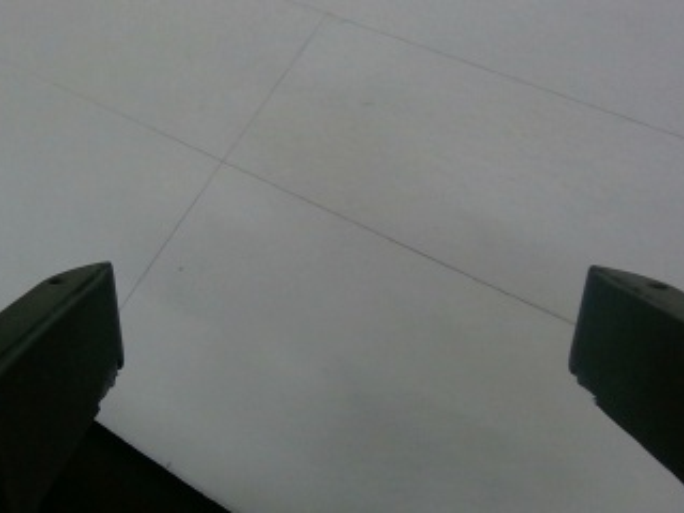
camera to the surface at (x=257, y=432) longer than camera to the surface at (x=676, y=323)? (yes/no)
Yes
Compute the norm of the vector from the surface at (x=548, y=424) to the surface at (x=257, y=432).
The surface at (x=257, y=432) lies at a distance from the surface at (x=548, y=424) of about 10 cm.
Check which of the surface at (x=122, y=86) and the surface at (x=443, y=420) is farther from the camera.
Between the surface at (x=122, y=86) and the surface at (x=443, y=420), the one lying at greater depth is the surface at (x=122, y=86).
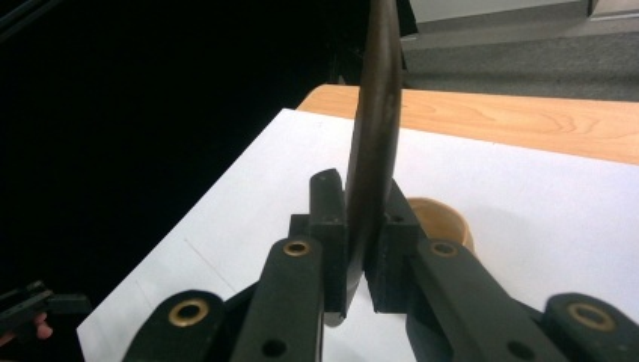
camera to the surface at (x=596, y=261) longer than camera to the surface at (x=587, y=38)? (yes/no)
No
Compute the norm of the vector from the surface at (x=596, y=261) to the surface at (x=430, y=171).
The surface at (x=430, y=171) lies at a distance from the surface at (x=596, y=261) of about 17 cm.
Check which of the surface at (x=154, y=147) and the surface at (x=618, y=187) is farther from the camera.
Between the surface at (x=154, y=147) and the surface at (x=618, y=187), the one lying at greater depth is the surface at (x=154, y=147).
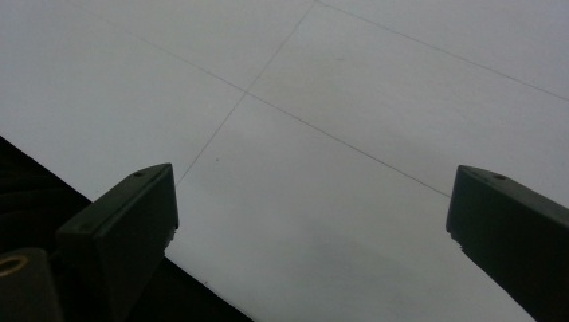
camera to the surface at (x=150, y=203) longer than camera to the surface at (x=58, y=101)? (yes/no)
No
Compute the norm of the vector from the surface at (x=150, y=203) to the surface at (x=218, y=176).
The surface at (x=218, y=176) lies at a distance from the surface at (x=150, y=203) of about 10 cm.
Check which of the surface at (x=144, y=176) and the surface at (x=30, y=55) is farther from the camera.
Between the surface at (x=144, y=176) and the surface at (x=30, y=55), the one lying at greater depth is the surface at (x=30, y=55).
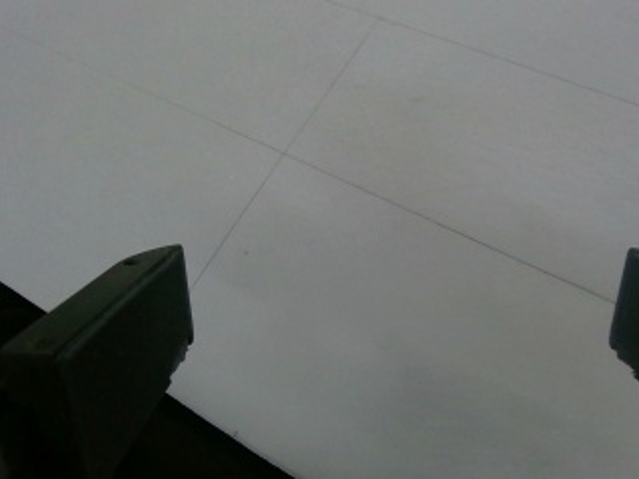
camera to the surface at (x=468, y=364) longer than camera to the surface at (x=526, y=90)? (yes/no)
No
Compute the norm of the vector from the surface at (x=442, y=68) to the surface at (x=530, y=368).
The surface at (x=530, y=368) lies at a distance from the surface at (x=442, y=68) of about 14 cm.
Check which of the surface at (x=442, y=68) and the surface at (x=530, y=368) is farther from the camera.
Between the surface at (x=442, y=68) and the surface at (x=530, y=368), the one lying at greater depth is the surface at (x=442, y=68).
